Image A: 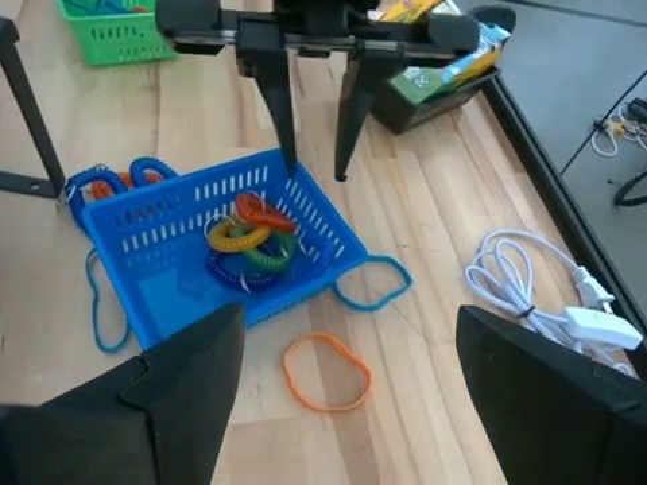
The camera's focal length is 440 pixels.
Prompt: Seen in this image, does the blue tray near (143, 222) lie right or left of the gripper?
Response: left

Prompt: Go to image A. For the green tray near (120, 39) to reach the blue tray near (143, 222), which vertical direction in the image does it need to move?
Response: down

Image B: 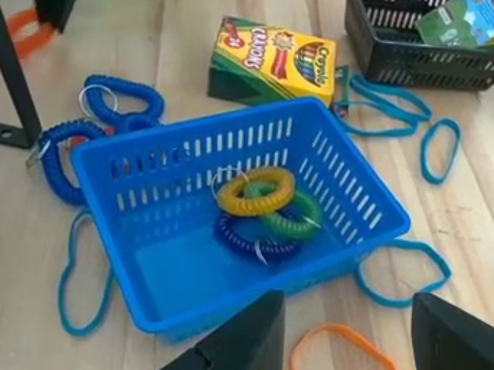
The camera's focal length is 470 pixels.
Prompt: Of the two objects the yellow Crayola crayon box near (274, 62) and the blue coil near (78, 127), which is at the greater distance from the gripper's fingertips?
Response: yellow Crayola crayon box

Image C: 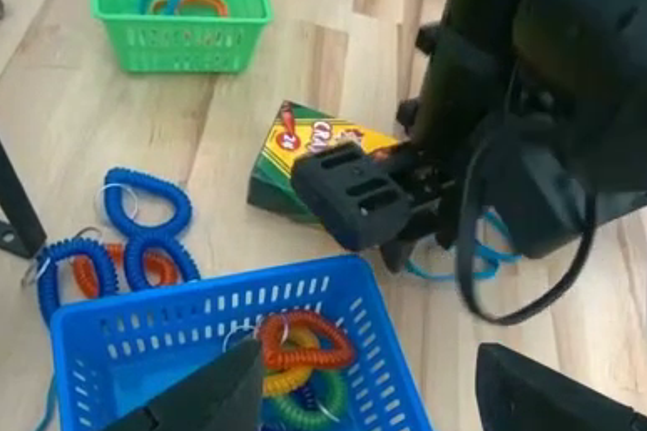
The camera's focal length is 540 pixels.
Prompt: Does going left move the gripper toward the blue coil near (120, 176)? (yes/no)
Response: yes

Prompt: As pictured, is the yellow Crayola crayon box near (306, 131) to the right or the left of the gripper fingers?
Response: left

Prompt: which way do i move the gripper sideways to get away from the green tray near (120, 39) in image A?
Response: right

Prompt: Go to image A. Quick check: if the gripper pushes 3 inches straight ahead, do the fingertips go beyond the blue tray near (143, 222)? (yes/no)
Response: no

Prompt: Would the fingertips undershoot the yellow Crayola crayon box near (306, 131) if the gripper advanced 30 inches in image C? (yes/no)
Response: no

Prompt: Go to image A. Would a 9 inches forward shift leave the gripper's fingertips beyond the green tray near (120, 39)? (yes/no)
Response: no

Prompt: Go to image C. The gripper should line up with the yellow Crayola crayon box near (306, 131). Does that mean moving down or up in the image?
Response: up

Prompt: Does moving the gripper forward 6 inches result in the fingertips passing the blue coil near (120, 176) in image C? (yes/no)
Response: no

